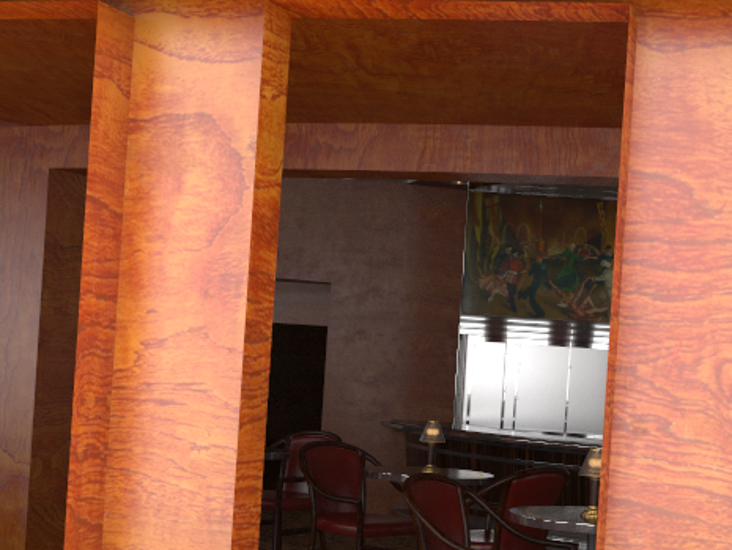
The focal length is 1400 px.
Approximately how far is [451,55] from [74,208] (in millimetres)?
2903

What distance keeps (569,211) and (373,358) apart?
103 inches

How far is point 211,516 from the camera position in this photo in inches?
134

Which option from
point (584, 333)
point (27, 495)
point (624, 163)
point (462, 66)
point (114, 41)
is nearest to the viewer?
point (624, 163)

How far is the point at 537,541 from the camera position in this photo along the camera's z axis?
5490 mm

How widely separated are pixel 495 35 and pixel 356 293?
10714 mm

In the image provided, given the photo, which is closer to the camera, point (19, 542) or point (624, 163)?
point (624, 163)

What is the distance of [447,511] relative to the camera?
18.2 feet

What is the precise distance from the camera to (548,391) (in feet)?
49.5

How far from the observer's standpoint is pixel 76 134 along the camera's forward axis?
672cm

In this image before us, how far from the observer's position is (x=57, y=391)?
22.5ft

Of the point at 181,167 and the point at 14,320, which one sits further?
the point at 14,320

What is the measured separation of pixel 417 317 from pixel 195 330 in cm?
1149

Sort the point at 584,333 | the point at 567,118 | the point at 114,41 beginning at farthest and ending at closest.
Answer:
the point at 584,333 → the point at 567,118 → the point at 114,41

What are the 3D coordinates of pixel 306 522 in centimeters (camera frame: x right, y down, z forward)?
(-60, 247, 1396)

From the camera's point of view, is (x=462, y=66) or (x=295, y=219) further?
(x=295, y=219)

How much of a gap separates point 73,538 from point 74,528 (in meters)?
0.02

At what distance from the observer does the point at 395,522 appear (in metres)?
6.92

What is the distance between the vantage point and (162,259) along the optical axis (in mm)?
3506

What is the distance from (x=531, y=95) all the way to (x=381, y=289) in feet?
32.2

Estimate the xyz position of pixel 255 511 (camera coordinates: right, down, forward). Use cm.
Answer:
(-26, 56, 334)

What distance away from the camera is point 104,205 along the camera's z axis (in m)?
3.48

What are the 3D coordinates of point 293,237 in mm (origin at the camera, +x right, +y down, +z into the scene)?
(-744, -388, 14851)
